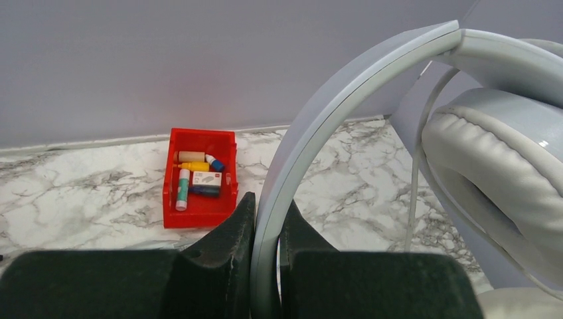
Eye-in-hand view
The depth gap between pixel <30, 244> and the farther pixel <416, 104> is 32 cm.
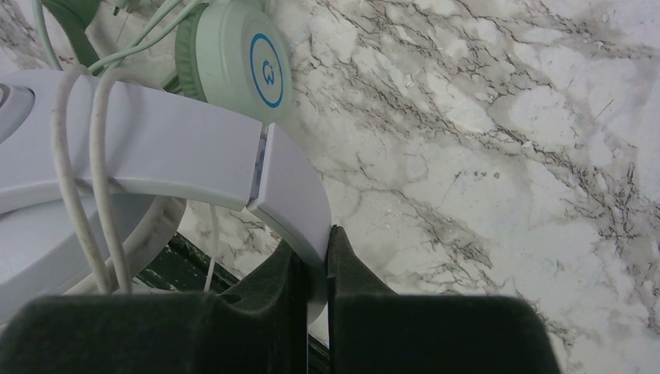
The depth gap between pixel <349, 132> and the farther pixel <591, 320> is 5 cm.
